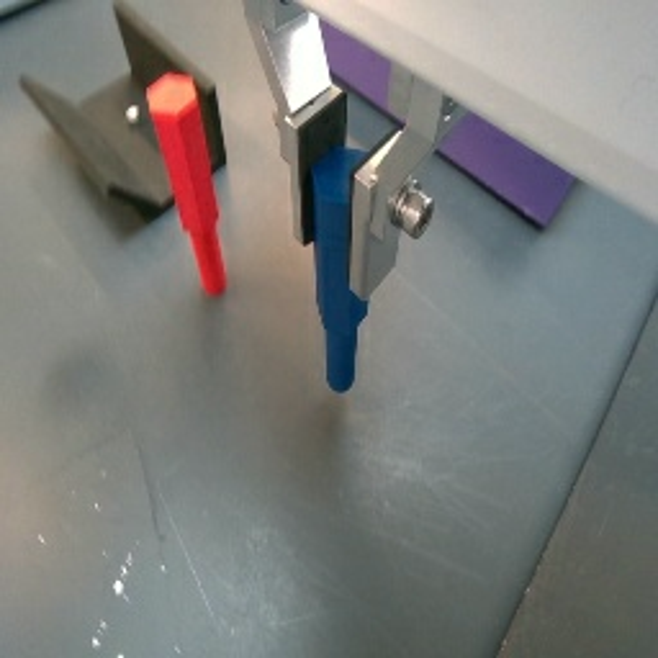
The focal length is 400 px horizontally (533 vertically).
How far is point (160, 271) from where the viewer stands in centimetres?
26.1

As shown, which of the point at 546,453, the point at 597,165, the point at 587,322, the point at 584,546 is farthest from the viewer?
the point at 587,322

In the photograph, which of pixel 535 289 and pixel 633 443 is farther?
pixel 535 289

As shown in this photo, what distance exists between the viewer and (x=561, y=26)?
0.058 meters

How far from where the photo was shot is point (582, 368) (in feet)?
0.779

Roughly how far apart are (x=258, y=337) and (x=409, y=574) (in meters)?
0.127

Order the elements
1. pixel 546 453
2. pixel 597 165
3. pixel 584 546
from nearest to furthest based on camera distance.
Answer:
pixel 597 165
pixel 584 546
pixel 546 453

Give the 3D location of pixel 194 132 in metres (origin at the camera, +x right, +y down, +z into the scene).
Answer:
(-0.057, -0.066, 0.179)

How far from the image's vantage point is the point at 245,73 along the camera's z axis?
35.4cm

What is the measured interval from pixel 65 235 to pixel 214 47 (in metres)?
0.194

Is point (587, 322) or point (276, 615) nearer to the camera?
point (276, 615)

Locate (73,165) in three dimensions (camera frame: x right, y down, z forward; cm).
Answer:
(-18.8, -9.3, 30.1)

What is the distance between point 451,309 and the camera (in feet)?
0.830

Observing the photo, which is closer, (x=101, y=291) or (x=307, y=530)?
(x=307, y=530)

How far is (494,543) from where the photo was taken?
196mm

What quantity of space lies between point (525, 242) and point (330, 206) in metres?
0.200

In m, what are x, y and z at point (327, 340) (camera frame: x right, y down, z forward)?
(0.003, 0.004, 0.190)

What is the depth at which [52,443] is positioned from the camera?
212 mm

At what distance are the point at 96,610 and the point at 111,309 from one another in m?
0.128

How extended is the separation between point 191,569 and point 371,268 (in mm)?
138

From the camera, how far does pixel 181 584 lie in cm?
18.5

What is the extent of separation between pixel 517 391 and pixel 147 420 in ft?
0.685

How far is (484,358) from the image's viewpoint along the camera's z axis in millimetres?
239
